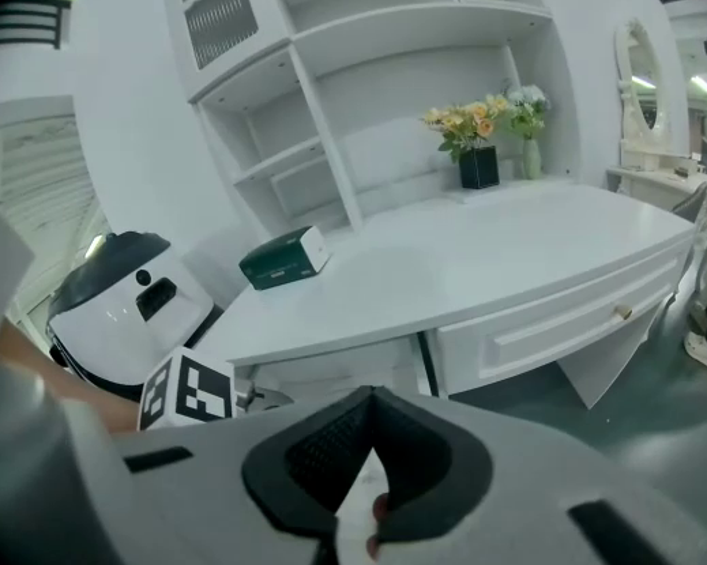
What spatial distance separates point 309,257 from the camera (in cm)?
38.3

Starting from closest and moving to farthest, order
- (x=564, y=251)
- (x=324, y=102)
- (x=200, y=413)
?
(x=200, y=413)
(x=564, y=251)
(x=324, y=102)

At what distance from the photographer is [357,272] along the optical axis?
13.71 inches

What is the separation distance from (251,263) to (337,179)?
28.2 cm

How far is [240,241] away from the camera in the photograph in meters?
0.856

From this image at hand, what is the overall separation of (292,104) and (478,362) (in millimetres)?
877

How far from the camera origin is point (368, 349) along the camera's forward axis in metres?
0.373

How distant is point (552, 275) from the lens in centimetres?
17.4

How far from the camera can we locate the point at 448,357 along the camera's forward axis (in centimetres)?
22.4

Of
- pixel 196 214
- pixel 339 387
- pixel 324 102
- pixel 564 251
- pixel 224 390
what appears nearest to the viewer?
pixel 224 390

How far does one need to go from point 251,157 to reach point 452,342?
0.770 m

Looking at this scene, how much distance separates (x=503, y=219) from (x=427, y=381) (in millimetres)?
336

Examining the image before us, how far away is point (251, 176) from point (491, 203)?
2.084 ft

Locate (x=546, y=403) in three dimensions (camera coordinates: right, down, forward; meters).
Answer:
(0.820, 0.528, 0.578)

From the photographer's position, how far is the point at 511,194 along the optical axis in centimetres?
44.5

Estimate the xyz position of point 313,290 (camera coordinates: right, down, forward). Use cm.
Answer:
(-6.8, 1.4, 34.9)

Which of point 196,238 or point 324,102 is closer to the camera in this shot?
point 324,102

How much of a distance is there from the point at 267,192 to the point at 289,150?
0.815ft

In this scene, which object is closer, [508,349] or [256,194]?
[508,349]

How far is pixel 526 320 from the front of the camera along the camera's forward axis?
0.191 metres

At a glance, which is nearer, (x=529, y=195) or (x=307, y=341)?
(x=307, y=341)

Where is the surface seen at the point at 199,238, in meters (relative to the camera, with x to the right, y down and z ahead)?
(-0.732, -0.206, 0.858)

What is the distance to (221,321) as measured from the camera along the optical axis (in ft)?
1.270
